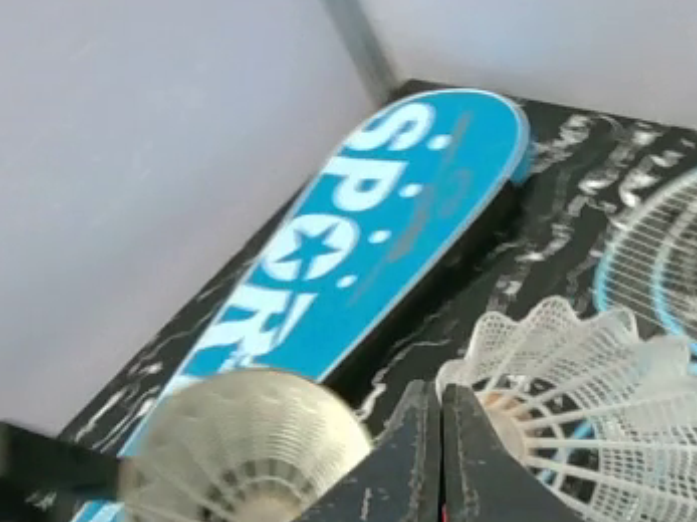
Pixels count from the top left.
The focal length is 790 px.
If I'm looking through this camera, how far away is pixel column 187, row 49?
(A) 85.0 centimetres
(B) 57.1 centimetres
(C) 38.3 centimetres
A
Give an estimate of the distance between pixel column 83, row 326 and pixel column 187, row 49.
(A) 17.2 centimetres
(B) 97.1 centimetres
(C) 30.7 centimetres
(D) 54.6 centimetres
C
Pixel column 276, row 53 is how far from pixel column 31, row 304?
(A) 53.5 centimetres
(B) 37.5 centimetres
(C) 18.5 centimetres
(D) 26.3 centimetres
B
